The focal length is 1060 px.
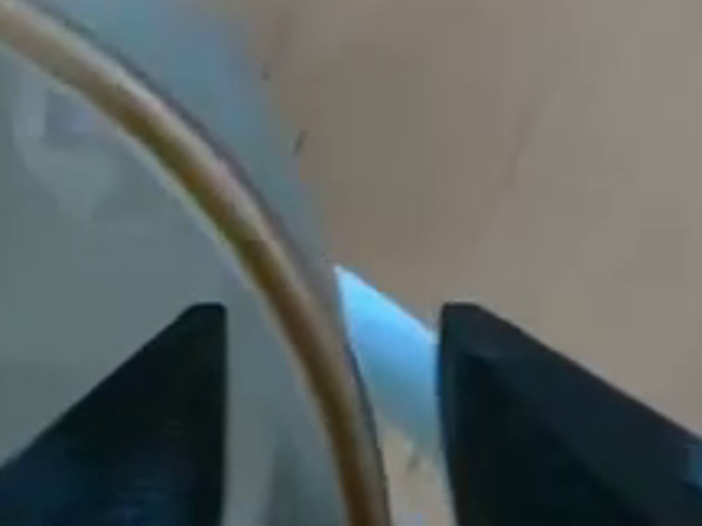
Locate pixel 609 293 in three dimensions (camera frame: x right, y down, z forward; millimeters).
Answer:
(47, 5, 203)

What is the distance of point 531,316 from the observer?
204mm

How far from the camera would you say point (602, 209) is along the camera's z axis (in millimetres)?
197

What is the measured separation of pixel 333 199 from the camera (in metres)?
0.194

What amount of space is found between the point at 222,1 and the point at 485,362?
0.356ft

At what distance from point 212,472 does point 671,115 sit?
0.432 feet

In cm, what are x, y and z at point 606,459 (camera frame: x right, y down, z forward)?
(1.7, 1.3, 7.5)

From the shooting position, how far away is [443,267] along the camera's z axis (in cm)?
19.9

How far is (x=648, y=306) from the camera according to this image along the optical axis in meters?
0.204

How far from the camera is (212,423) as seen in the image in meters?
0.087

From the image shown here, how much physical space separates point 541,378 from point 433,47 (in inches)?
4.19

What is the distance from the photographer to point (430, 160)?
0.632ft

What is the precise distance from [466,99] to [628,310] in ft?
0.167

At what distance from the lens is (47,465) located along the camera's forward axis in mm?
69

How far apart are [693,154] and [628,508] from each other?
13.8 centimetres

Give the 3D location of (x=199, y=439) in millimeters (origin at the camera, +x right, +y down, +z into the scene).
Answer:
(-12, 13, 81)

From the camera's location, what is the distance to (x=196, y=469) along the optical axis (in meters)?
0.081
